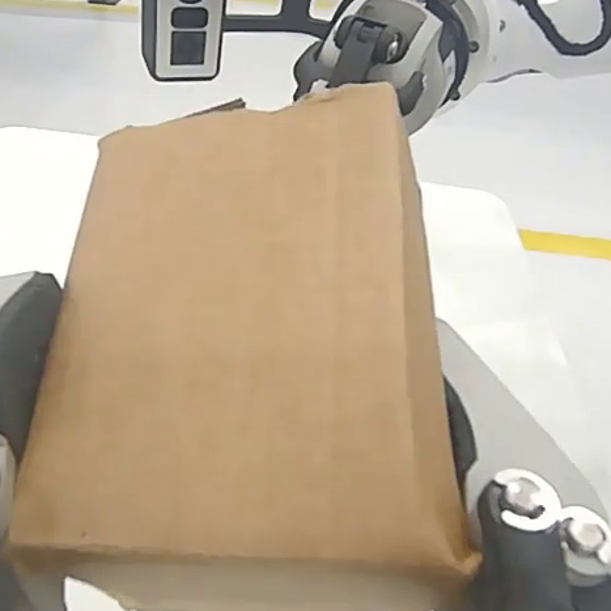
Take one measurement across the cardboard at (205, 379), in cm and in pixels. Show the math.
Real size ≈ 6.5 cm
Edge pixels: (35, 406), (437, 344)
Size in the image = √((437 - 35)² + (406 - 344)²) = 407 px
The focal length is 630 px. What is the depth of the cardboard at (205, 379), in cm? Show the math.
Distance = focal length · real size / size in the image = 630 · 6.5 / 407 = 10.1 cm
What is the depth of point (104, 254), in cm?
11.6
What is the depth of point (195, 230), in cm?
11.5
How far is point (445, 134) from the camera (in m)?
2.159
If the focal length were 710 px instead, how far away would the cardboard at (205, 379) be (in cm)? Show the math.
Distance = focal length · real size / size in the image = 710 · 6.5 / 407 = 11.3 cm
